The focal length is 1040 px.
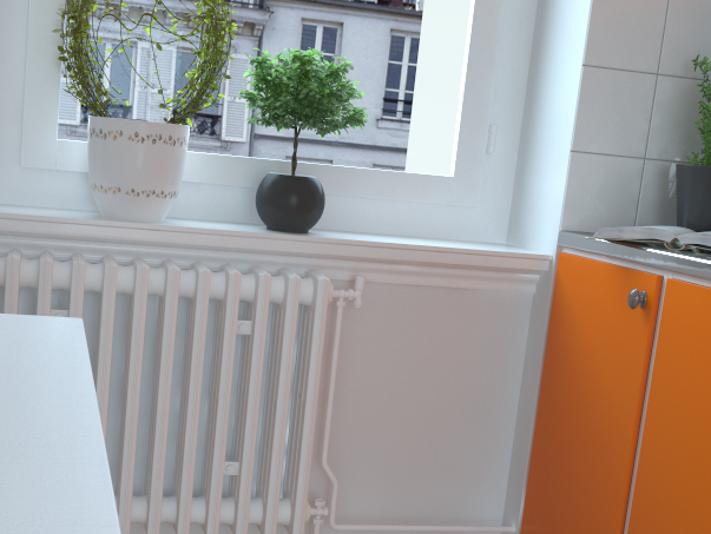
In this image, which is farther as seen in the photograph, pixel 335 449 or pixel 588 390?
pixel 335 449

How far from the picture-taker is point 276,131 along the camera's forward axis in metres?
2.44

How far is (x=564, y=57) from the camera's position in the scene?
244 centimetres

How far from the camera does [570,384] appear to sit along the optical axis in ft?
7.52

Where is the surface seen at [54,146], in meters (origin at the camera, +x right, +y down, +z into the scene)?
(-0.67, -0.27, 2.29)

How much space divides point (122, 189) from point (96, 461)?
1549 mm

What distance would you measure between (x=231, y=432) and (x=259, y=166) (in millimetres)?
615

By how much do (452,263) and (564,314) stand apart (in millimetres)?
270

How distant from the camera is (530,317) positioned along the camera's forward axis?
2.50 m

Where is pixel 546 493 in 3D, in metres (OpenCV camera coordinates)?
(0.43, 0.51, 2.35)

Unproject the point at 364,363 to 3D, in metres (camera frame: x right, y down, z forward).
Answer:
(0.02, 0.22, 2.40)

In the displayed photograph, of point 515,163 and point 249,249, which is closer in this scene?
point 249,249

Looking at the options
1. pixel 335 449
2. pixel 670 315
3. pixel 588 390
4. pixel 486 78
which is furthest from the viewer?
pixel 486 78

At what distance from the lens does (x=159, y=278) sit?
7.03 feet

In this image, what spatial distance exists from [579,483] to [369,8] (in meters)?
1.17

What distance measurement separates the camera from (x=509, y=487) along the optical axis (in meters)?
2.53

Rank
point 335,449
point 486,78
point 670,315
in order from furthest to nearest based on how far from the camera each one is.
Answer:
point 486,78
point 335,449
point 670,315

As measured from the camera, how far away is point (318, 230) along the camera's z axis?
2.46 metres

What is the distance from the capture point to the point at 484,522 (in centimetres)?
254

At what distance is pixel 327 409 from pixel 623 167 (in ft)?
2.83

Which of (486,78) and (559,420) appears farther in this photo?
(486,78)

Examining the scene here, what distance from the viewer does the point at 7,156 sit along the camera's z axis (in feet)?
7.52

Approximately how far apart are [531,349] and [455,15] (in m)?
0.81
